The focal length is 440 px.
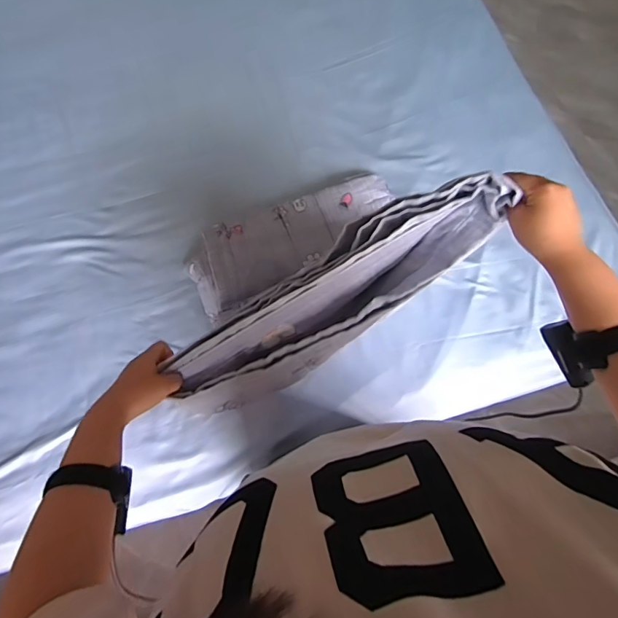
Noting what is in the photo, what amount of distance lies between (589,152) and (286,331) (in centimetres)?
165.0

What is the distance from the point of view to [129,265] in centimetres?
100.8

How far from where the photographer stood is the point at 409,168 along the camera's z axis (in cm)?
107.1

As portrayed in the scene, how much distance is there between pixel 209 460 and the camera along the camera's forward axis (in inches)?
35.41

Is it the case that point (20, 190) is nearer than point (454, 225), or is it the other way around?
point (454, 225)

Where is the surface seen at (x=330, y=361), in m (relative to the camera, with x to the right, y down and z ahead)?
(0.043, 0.109, 0.955)

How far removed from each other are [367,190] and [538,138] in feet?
1.561

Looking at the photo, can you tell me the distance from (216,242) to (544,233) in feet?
2.058

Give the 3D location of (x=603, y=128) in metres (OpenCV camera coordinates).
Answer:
(1.068, -0.659, 1.625)

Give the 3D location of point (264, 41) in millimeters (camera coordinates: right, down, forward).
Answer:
(-126, -762, 1198)

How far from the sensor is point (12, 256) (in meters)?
1.013

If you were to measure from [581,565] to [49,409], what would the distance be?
0.956 m

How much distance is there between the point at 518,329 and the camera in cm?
95.9

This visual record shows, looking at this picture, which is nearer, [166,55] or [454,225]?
[454,225]

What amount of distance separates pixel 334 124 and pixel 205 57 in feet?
1.332

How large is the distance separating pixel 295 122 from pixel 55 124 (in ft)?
2.090

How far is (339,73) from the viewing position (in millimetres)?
1183

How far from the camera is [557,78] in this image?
5.813 ft

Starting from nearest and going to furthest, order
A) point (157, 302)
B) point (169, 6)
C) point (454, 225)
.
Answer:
point (454, 225), point (157, 302), point (169, 6)

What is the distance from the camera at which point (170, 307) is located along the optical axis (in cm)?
97.9

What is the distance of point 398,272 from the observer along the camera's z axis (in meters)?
0.569

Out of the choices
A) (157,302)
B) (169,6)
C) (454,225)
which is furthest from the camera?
(169,6)
